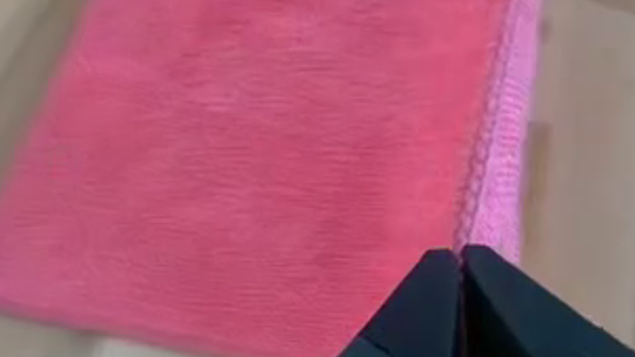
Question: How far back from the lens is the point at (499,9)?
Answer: 0.287 m

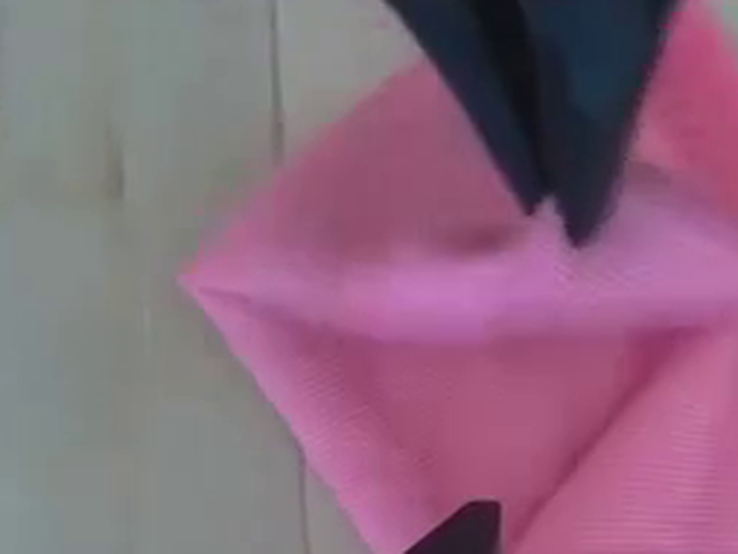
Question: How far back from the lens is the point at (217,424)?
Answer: 0.260 m

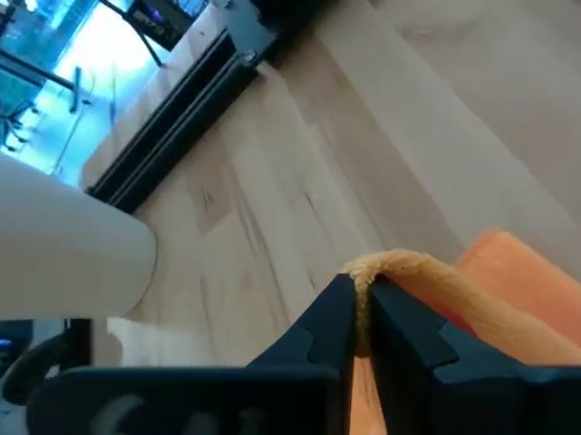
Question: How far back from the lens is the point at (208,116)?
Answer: 0.374 m

